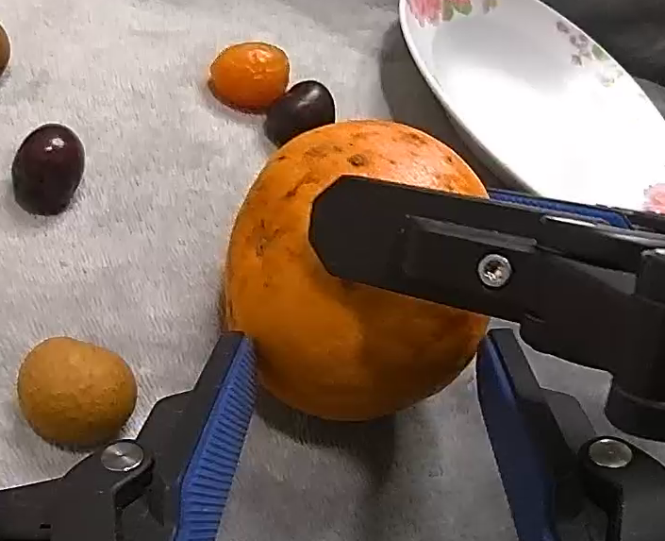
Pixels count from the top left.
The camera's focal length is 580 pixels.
The z-distance from the camera to the spot at pixel (588, 228) is 7.2 cm.
The z-distance from the camera to the spot at pixel (104, 177) is 16.5 cm.
The z-distance from the camera to the spot at pixel (91, 148) is 16.7 cm.
The z-distance from the camera to the spot at pixel (171, 87) is 19.4 cm.
The z-distance from the camera to the spot at pixel (239, 142) is 19.5 cm.
The z-distance from the camera to the spot at pixel (335, 401) is 12.4 cm.
The spot at pixel (438, 227) is at a depth of 8.8 cm.
A straight line from the spot at pixel (91, 148) to the spot at pixel (171, 87) would be 4.2 cm long.
